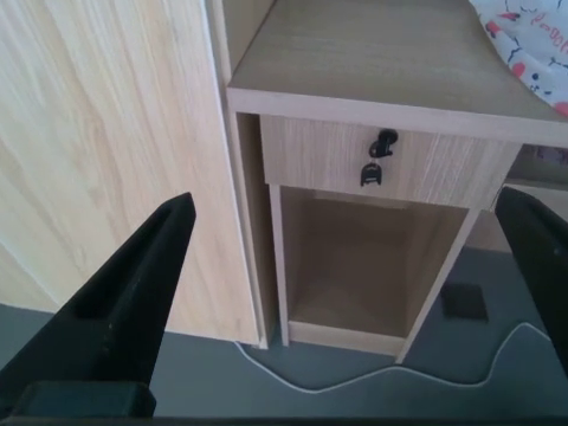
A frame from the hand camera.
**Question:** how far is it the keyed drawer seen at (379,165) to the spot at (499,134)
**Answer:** About 13.4 cm apart.

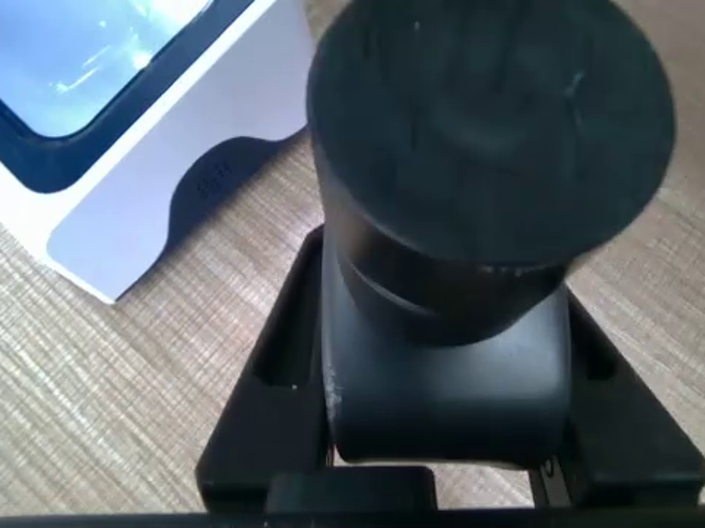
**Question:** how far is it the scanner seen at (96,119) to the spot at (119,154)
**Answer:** About 1.3 cm apart.

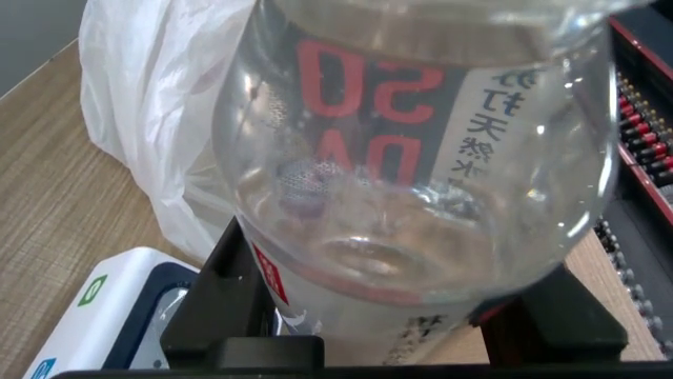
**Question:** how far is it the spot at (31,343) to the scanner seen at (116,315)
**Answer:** About 5.7 cm apart.

